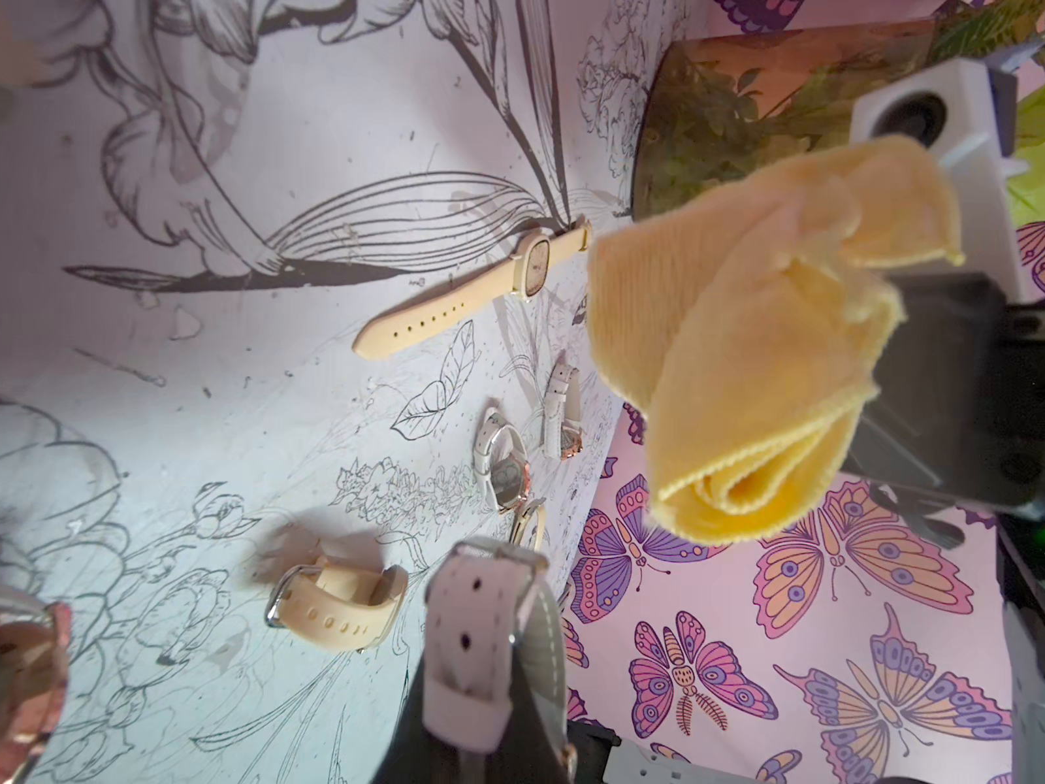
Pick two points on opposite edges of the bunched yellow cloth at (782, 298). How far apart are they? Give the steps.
True span ≈ 8.5 cm
Endpoints: (738, 180), (843, 460)
Span in the image = sqrt((843 - 738)^2 + (460 - 180)^2) = 299 px
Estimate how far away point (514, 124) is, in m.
0.201
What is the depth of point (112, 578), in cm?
10.7
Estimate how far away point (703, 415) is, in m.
0.114
